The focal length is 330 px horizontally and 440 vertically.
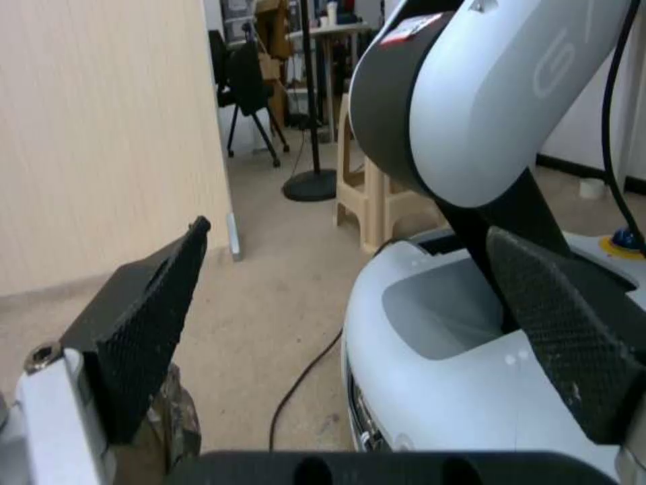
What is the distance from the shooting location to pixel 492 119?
0.911 ft

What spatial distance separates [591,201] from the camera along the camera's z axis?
1.388 metres

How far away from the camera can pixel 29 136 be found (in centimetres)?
106.8

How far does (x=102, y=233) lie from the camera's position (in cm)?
119.5

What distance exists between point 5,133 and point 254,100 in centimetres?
138.3

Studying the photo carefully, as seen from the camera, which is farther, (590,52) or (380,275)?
(380,275)

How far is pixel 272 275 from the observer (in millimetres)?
1127

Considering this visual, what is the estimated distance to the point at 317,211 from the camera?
5.147 ft

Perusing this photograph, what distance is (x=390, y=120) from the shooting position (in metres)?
0.343

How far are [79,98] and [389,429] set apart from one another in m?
1.255

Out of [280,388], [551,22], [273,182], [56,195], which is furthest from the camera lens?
[273,182]

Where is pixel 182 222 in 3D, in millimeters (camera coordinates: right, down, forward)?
(-558, -55, 1269)

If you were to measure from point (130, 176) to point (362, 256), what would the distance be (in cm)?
87.4

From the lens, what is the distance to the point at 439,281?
57.4 centimetres

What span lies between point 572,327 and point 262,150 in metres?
2.860

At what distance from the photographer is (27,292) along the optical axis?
1.167m

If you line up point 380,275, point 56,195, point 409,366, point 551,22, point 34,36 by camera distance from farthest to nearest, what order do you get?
1. point 56,195
2. point 34,36
3. point 380,275
4. point 409,366
5. point 551,22

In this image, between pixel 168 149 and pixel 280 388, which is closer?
pixel 280 388

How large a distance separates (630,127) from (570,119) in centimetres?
25.8

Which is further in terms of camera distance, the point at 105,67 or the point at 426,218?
the point at 426,218

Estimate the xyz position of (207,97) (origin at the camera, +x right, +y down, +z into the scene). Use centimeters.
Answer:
(-43.3, -39.8, 119.8)

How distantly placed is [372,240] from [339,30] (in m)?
2.014

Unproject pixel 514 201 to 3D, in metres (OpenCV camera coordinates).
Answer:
(0.213, -0.033, 0.365)
